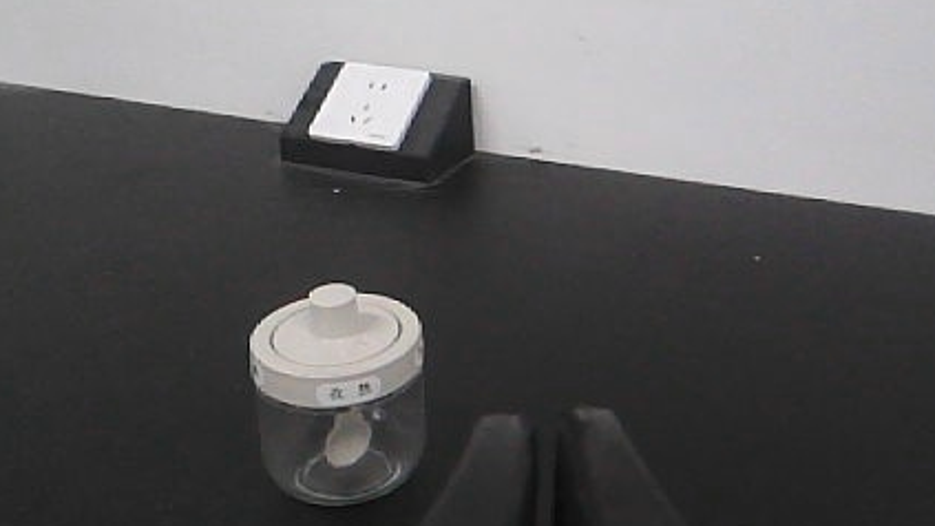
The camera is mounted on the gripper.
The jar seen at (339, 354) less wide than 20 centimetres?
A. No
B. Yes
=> B.
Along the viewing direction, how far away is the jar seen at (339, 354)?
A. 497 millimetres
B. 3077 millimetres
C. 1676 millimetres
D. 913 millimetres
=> A.
